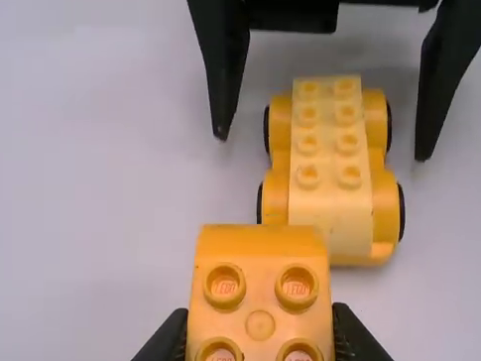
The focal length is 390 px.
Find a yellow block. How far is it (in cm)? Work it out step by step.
Position in the image: (260, 340)
Endpoints: (187, 323), (331, 323)
Size in the image = 331 - 187 = 144 px
Physical size ≈ 3.2 cm
Distance from the camera = focal length · physical size / size in the image = 390 · 3.2 / 144 = 8.7 cm
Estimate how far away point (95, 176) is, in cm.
22.1
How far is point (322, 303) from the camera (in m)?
0.09
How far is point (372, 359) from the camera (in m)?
0.07
